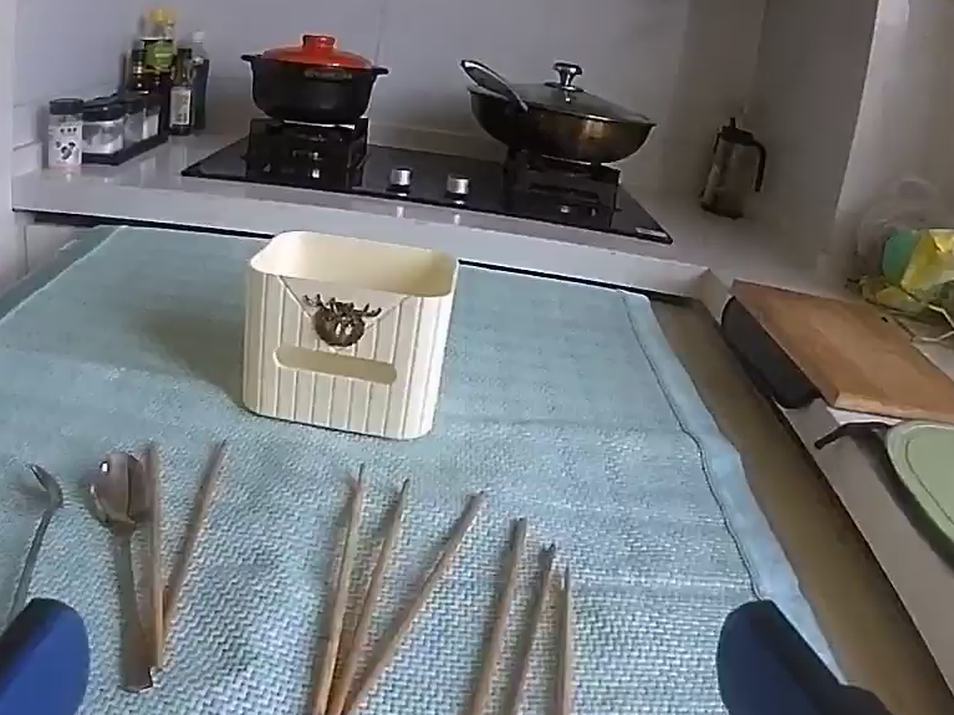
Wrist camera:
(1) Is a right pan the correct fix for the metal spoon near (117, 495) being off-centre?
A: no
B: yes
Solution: A
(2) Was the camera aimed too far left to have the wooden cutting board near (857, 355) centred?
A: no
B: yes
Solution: B
